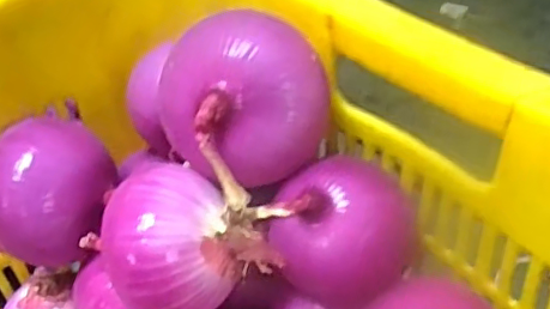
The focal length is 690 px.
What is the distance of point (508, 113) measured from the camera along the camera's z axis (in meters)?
0.291

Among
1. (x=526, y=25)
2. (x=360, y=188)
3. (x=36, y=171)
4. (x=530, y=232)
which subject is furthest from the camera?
(x=526, y=25)

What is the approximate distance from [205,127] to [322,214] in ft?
0.230

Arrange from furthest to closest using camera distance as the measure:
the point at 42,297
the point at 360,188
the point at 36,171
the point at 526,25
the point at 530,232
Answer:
the point at 526,25 → the point at 42,297 → the point at 36,171 → the point at 360,188 → the point at 530,232

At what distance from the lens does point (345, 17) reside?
0.352m

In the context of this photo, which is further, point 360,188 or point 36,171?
point 36,171

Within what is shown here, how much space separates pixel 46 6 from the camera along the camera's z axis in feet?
1.345

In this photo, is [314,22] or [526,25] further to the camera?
[526,25]

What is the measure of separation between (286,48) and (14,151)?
0.168 meters

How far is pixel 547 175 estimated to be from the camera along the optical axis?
11.26 inches

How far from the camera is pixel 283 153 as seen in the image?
0.348m

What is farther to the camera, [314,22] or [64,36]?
[64,36]

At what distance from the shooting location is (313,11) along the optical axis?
1.178 ft

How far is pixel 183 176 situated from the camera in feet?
1.157

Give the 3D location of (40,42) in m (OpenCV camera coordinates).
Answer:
(-0.142, -0.068, 0.418)

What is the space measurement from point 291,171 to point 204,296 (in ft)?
0.251

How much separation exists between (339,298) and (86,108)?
215 millimetres

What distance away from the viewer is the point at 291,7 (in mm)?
365

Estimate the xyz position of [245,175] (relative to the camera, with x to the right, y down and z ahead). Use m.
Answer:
(-0.015, 0.010, 0.344)

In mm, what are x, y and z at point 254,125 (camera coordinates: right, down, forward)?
(-10, -14, 339)

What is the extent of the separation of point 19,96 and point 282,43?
0.596ft

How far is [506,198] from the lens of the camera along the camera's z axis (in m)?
0.310

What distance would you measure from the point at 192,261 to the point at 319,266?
6.2 cm
